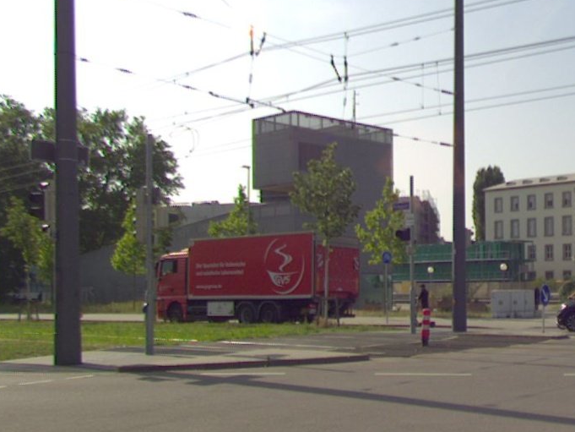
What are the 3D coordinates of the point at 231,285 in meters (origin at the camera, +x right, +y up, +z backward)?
(-2.15, -2.78, -35.93)

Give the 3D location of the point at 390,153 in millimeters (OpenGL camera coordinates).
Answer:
(7932, 4683, -64636)

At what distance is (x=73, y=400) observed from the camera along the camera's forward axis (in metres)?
12.1

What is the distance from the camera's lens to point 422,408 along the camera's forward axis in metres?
9.55

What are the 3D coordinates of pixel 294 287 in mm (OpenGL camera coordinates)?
(349, -2672, -33362)

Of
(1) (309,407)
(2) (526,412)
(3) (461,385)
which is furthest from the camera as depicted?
(3) (461,385)

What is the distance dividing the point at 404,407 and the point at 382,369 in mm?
4249

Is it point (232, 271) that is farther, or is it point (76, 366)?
point (232, 271)

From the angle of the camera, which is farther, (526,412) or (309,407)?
(309,407)

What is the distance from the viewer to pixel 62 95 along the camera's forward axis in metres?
17.5

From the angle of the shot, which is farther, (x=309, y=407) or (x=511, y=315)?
(x=511, y=315)

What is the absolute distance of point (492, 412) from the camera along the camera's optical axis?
917cm

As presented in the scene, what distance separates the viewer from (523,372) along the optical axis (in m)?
13.1

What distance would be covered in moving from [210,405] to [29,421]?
2.00m

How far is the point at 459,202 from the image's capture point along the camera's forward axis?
26.2 m

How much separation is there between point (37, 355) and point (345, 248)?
1423 cm

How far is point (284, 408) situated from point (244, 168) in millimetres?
42063

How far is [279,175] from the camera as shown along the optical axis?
59.9 metres

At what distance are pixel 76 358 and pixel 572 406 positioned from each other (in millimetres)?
10664

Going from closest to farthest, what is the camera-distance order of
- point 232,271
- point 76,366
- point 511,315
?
point 76,366
point 232,271
point 511,315

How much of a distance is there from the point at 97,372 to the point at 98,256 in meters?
65.1

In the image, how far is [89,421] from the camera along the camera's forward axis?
10.2m

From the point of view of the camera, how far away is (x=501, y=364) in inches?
577
